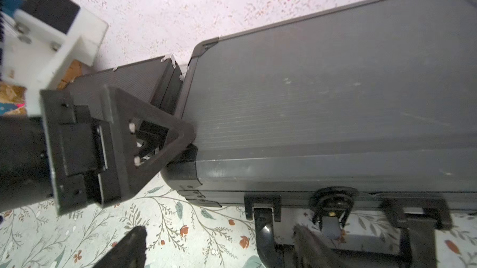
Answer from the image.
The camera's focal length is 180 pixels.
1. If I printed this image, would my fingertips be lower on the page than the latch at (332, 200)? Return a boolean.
True
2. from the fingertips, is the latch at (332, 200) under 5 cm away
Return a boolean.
False
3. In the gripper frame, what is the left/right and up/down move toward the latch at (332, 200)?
Right 9.1 cm, then down 2.1 cm
